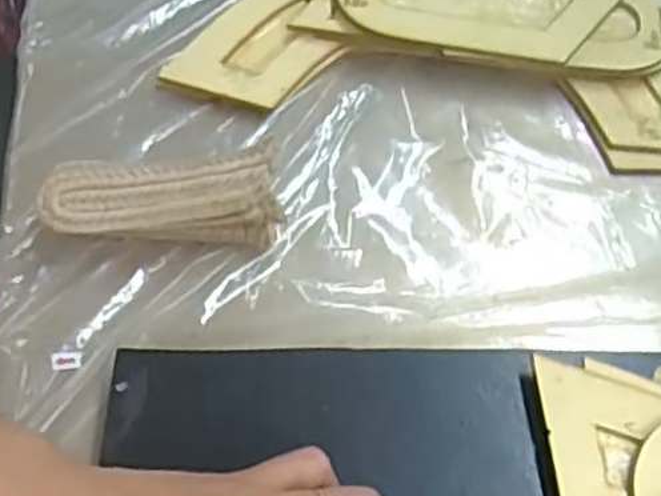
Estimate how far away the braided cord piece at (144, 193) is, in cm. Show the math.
Edges: (37, 216), (276, 196)
Real size: about 11.0 cm
Size in the image = sqrt((276 - 37)^2 + (216 - 196)^2) = 240 px
Focal length: about 860 px
Depth = focal length * real size / size in the image = 860 * 11.0 / 240 = 39.4 cm
